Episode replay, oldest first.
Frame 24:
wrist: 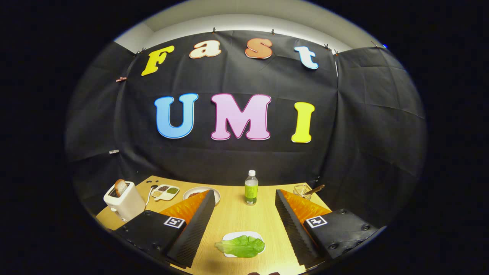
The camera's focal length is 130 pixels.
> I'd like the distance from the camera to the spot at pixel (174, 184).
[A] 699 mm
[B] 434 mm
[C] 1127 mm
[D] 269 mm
A
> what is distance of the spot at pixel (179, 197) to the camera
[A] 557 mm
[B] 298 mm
A
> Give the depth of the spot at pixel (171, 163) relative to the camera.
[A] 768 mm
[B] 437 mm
A
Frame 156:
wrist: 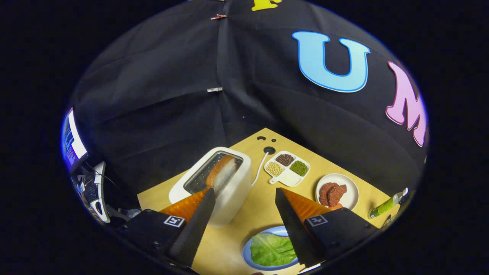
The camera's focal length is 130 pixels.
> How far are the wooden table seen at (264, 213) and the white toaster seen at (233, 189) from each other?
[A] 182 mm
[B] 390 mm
A
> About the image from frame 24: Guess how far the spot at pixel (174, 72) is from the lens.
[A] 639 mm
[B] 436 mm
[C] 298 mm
A
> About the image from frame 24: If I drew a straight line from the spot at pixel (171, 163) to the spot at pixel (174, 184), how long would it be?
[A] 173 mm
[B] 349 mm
A
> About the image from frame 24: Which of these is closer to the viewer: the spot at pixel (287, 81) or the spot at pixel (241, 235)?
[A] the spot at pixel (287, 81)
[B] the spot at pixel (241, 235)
B
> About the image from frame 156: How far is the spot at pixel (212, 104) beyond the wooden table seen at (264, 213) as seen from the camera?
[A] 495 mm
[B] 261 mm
A
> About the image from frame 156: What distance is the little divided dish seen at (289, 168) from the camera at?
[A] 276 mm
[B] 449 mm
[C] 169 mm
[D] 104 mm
B
